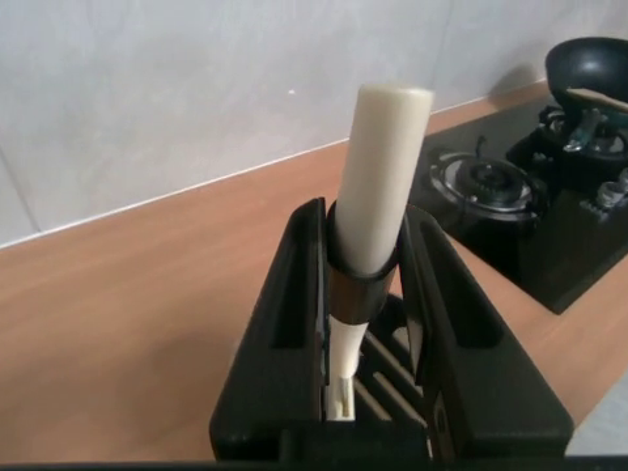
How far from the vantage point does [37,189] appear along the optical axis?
540mm

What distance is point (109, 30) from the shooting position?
1.545 ft

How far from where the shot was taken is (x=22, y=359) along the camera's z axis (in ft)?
1.40

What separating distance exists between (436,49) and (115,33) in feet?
1.73

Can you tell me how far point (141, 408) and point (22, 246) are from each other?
285mm

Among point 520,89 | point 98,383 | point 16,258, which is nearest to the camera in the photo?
point 98,383

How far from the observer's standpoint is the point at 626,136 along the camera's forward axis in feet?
2.52

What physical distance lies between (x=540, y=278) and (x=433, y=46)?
1.461ft

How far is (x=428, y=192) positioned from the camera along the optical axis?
0.66 m

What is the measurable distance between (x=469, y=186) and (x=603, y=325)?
275 millimetres

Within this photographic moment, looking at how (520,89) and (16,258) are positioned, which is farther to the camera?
(520,89)

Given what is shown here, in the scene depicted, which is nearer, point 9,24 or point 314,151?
point 9,24

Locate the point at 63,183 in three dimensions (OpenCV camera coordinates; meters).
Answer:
(-0.320, -0.066, 0.554)

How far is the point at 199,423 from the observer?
0.40 m

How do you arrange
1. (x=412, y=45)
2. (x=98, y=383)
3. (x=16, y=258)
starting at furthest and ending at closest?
(x=412, y=45) → (x=16, y=258) → (x=98, y=383)

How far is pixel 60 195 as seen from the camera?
0.56m

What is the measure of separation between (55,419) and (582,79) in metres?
1.04

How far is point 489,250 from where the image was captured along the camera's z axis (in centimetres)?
56.8

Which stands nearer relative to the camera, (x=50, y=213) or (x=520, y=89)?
(x=50, y=213)

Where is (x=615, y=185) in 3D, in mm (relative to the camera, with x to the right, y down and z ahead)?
(490, -82, 673)

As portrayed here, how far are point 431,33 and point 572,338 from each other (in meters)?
0.53

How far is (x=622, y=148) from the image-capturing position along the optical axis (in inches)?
29.96

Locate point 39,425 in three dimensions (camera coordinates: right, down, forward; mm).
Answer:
(-243, 169, 382)
